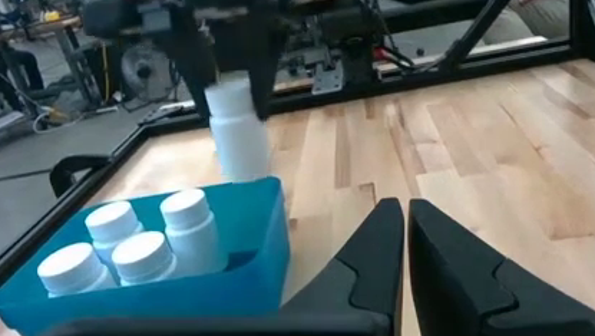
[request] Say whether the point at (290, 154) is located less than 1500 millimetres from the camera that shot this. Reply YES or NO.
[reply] YES
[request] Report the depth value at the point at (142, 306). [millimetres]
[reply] The camera is 319 millimetres from the point at (142, 306).
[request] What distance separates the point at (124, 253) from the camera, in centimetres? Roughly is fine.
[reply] 34 centimetres from the camera.
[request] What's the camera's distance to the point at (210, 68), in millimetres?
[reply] It's about 342 millimetres away.
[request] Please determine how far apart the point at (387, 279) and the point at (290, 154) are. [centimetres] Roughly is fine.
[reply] Around 54 centimetres.
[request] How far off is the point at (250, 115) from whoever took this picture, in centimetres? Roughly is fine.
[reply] Somewhere near 33 centimetres.
